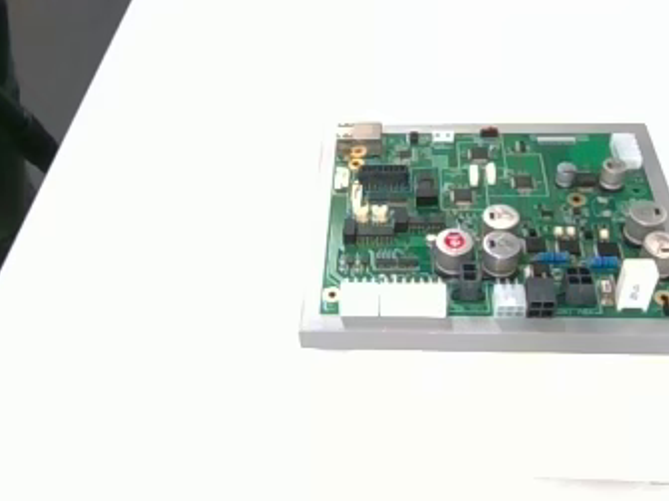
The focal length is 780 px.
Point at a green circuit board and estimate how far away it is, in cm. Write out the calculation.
Location: (383, 203)
Endpoints: (328, 220), (625, 225)
Size in pixels = √((625 - 328)² + (225 - 220)²) = 297 px
Physical size ≈ 16.1 cm
Depth = focal length · physical size / size in pixels = 780 · 16.1 / 297 = 42.3 cm
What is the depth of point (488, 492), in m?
0.473
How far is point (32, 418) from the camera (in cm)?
52.7
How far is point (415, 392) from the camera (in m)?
0.525
